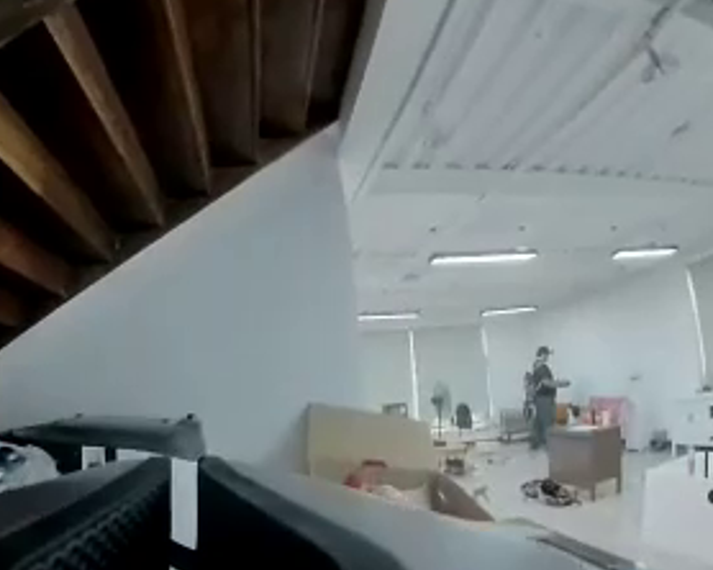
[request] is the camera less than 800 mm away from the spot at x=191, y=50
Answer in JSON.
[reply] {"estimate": false}
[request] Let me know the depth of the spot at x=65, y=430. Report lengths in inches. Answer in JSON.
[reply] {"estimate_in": 36.7}
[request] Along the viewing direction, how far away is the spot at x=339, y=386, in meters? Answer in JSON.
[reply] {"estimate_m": 1.774}
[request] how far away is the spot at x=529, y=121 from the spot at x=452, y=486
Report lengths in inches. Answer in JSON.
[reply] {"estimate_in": 83.9}
